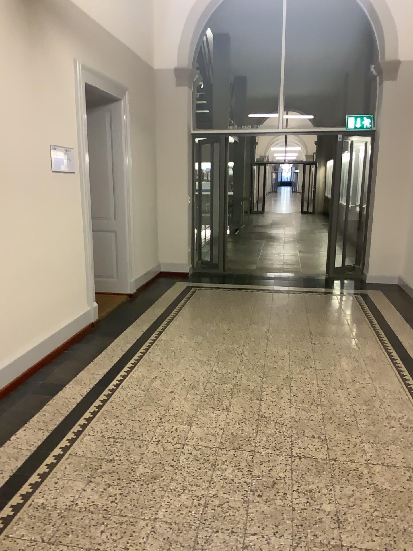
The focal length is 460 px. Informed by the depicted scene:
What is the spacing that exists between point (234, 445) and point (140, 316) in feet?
8.27

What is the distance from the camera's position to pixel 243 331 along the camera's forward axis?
14.7 feet

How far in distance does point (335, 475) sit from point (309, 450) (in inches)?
9.1

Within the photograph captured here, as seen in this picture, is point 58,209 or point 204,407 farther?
point 58,209

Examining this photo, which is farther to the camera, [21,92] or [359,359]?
[359,359]

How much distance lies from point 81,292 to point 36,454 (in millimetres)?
2133

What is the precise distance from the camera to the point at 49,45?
3.68 m

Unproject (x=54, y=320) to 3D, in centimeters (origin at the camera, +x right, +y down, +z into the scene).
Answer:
(-128, 43, 386)

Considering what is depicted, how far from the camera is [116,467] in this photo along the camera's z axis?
7.79 ft

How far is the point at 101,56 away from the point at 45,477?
4033 mm

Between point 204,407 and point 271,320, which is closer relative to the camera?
point 204,407

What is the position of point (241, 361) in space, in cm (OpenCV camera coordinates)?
(29, 76, 376)

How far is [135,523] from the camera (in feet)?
6.59

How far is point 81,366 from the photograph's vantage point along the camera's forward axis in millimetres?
3635

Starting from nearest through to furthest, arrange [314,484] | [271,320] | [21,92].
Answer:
[314,484] < [21,92] < [271,320]

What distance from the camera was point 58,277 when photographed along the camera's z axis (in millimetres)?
3916

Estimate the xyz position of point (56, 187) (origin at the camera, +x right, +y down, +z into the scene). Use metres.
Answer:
(-1.25, -0.69, 3.82)

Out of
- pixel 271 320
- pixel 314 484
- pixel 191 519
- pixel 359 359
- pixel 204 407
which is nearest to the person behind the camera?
pixel 191 519

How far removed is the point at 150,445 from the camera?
2564 millimetres

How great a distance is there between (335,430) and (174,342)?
5.99 ft

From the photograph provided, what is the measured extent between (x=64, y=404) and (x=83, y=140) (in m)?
2.52

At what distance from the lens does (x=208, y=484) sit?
2252mm

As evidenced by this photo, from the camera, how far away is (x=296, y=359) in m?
3.80
